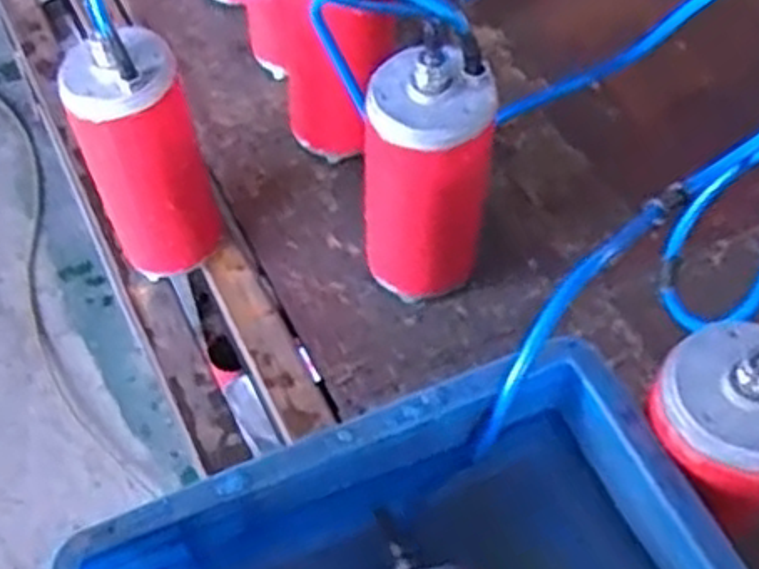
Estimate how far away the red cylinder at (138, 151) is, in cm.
68.0
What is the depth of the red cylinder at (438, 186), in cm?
64.9
